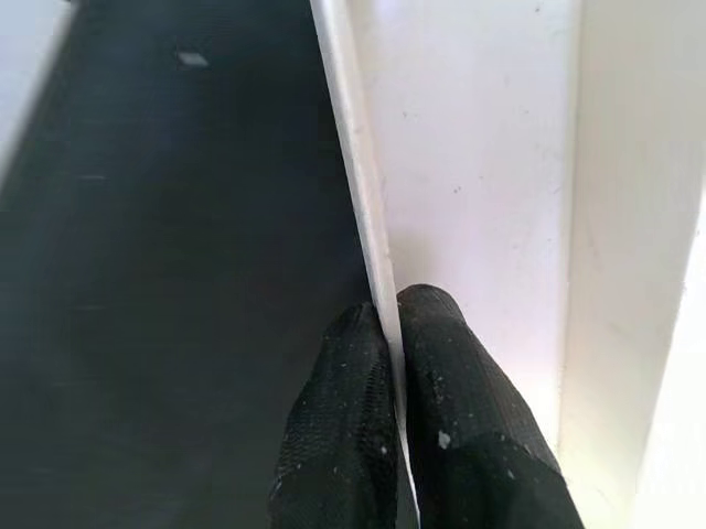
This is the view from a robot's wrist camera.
What's the depth to the surface at column 407, row 174, in cm? -> 12.6
please estimate depth for the surface at column 324, row 347
I need it in cm. -> 7.5
If I'm looking through this camera, how far away is the surface at column 578, row 239, in cm? -> 14.6
Tell me the depth offset from the surface at column 361, row 342 to the surface at column 432, row 150. I need it in cm. -> 5.3
How far back from the lens is the surface at column 430, row 110, in cm? -> 12.3
